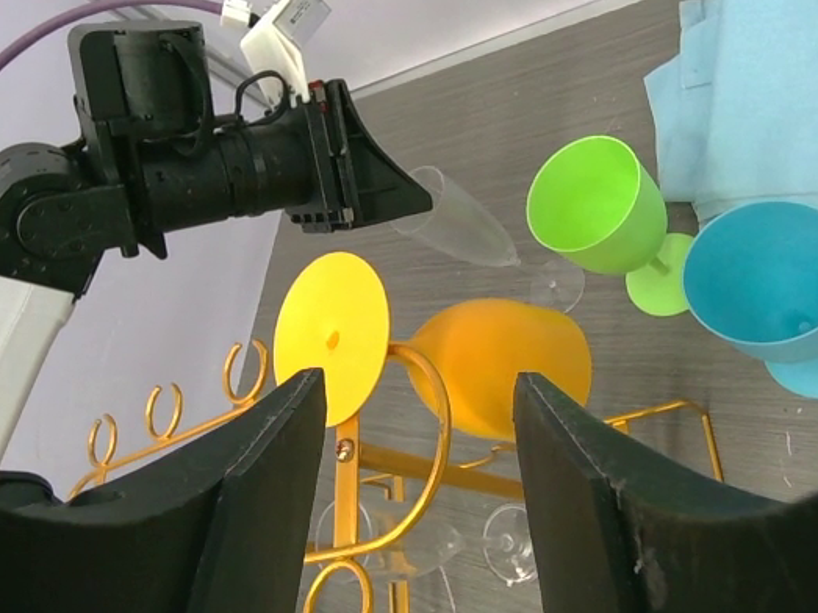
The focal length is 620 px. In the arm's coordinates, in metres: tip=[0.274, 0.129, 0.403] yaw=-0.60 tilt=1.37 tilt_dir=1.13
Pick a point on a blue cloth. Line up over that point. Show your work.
Blue cloth: at (795, 96)
Going straight down, the gripper lands at: (781, 522)
Gap right in the picture ≈ 0.089 m
Gap up in the picture ≈ 0.286 m
Picture right, in the arm's axes = (cos(yaw), sin(yaw)) = (cos(-0.60), sin(-0.60)) = (0.825, -0.565)
Picture up, in the arm's axes = (-sin(yaw), cos(yaw)) = (0.565, 0.825)
Move = gap right × picture right + gap up × picture up = 0.089 × (0.825, -0.565) + 0.286 × (0.565, 0.825) = (0.235, 0.186) m
Goal = tip + move = (0.274, 0.129) + (0.235, 0.186) = (0.509, 0.315) m
Distance to move = √(0.235² + 0.186²) = 0.300 m
Lined up before the move (within 0.02 m)? 0.300 ≥ 0.02, so no
